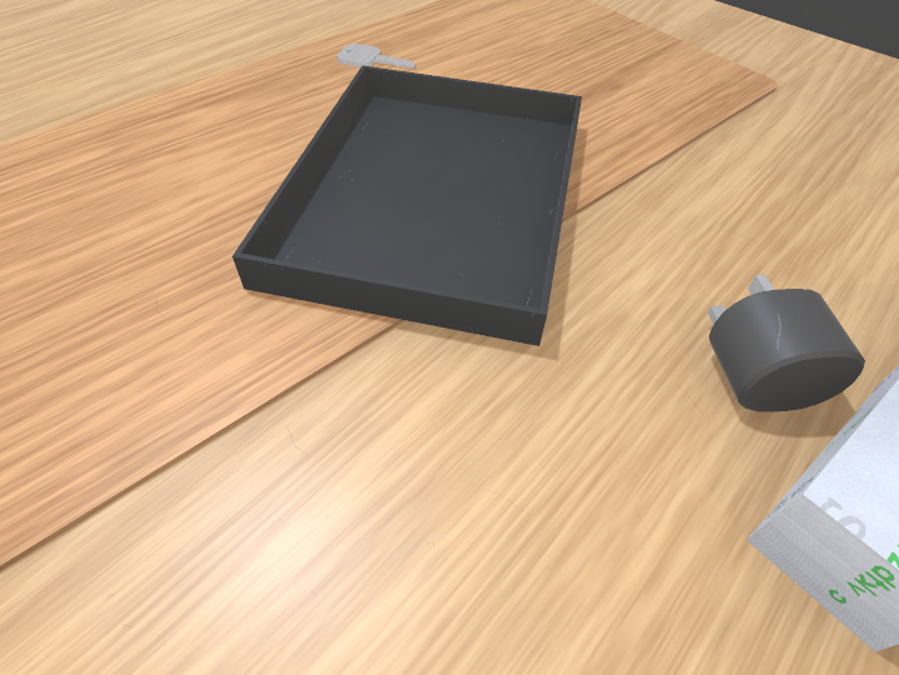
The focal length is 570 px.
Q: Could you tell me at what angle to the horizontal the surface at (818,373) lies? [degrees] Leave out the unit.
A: 90
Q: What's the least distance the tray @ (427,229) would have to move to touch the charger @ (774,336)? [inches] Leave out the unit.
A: 2.7
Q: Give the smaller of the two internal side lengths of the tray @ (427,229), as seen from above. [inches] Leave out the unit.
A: 5.2
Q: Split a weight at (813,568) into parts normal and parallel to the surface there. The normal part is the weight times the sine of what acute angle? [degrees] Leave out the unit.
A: 0
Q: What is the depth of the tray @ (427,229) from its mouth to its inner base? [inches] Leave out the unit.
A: 0.7
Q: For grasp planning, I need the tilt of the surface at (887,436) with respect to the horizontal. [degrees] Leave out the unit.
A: 0
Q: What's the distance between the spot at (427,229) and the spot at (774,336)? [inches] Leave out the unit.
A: 6.5
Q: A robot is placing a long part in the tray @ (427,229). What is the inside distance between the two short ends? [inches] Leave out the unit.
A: 6.9
